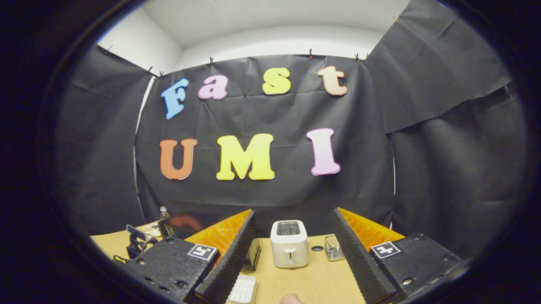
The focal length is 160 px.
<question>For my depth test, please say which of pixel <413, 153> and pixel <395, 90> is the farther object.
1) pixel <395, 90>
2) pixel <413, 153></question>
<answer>1) pixel <395, 90></answer>
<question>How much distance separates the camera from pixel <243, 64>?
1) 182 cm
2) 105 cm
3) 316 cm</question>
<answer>2) 105 cm</answer>
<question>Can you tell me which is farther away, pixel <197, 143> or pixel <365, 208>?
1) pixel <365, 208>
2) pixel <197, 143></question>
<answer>2) pixel <197, 143></answer>
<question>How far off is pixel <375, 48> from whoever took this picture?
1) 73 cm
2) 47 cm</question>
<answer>1) 73 cm</answer>
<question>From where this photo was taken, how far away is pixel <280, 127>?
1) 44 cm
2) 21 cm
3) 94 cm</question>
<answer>3) 94 cm</answer>
